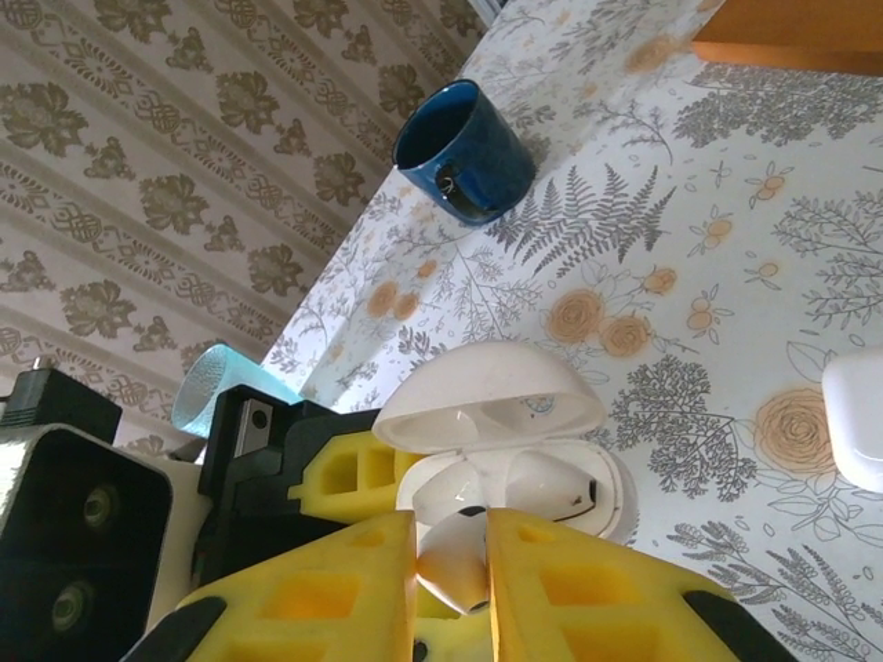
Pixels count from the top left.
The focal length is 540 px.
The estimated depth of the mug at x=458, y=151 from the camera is 0.394 metres.
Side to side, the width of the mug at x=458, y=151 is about 0.080 metres.
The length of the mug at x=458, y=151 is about 0.118 metres.
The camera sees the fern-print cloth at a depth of 0.319 metres.
